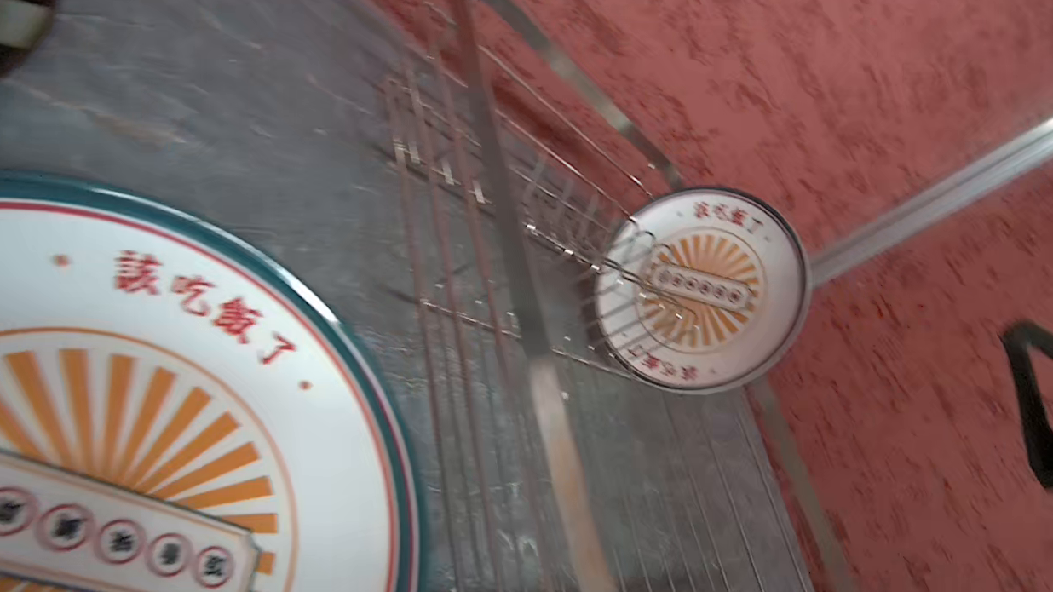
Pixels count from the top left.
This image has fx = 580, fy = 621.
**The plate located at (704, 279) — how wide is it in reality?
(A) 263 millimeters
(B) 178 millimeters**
(B) 178 millimeters

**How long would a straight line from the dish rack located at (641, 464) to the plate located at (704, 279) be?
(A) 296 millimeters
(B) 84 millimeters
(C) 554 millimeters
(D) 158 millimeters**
(D) 158 millimeters

